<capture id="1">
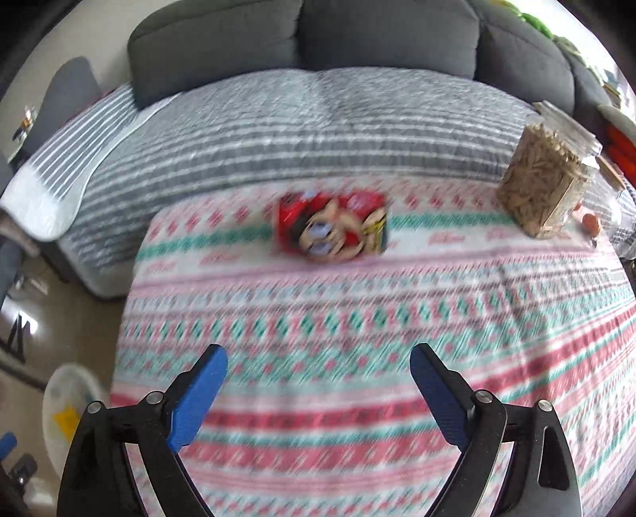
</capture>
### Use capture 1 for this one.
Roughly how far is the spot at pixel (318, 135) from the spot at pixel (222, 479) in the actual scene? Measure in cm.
Close to 33.8 cm.

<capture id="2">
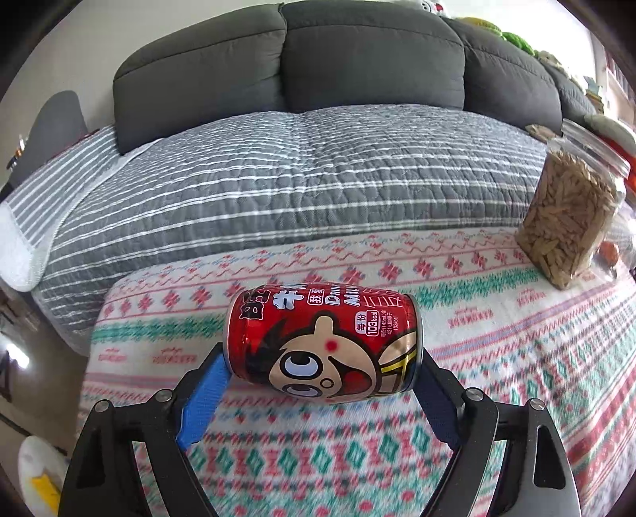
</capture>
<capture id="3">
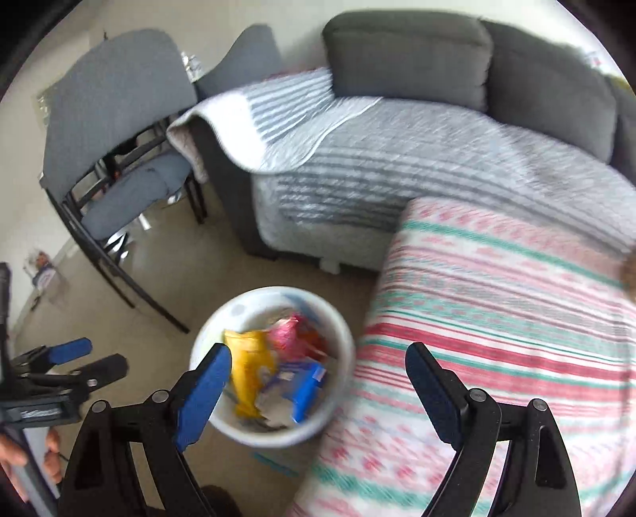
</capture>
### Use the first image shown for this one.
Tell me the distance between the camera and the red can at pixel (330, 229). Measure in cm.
Roughly 17.1 cm.

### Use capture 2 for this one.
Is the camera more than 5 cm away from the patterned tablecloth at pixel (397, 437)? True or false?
True.

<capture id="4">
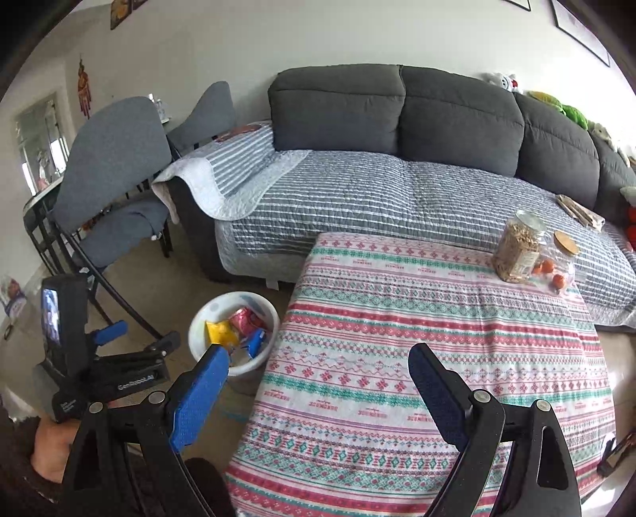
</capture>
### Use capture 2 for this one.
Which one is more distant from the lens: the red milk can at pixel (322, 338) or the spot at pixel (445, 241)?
The spot at pixel (445, 241).

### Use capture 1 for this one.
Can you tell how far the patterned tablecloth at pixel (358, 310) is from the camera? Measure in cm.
Looks like 17.7 cm.

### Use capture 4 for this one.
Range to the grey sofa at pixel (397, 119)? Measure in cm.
Estimated at 81.0 cm.

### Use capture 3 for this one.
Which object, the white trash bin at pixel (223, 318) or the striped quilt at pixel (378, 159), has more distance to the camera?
The striped quilt sits farther back.

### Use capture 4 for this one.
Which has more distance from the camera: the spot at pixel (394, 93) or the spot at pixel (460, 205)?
The spot at pixel (394, 93), by depth.

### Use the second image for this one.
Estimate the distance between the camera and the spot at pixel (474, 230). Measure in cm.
Close to 20.3 cm.

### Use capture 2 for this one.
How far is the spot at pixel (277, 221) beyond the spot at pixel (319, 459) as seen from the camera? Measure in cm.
I'd say 10.9 cm.

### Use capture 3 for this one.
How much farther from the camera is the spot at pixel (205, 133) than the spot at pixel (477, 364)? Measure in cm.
The gap is 26.8 cm.

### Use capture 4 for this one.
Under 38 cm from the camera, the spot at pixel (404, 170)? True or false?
False.

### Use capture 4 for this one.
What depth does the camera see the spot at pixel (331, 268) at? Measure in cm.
I'd estimate 51.6 cm.

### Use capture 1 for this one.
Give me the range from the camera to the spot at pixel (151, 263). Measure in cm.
About 21.4 cm.

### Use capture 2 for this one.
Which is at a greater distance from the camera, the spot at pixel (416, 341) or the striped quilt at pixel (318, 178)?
That would be the striped quilt at pixel (318, 178).

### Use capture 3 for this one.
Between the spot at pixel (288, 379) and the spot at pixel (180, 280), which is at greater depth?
The spot at pixel (180, 280) is further away.

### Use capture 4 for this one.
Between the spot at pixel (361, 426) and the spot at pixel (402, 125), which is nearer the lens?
The spot at pixel (361, 426).

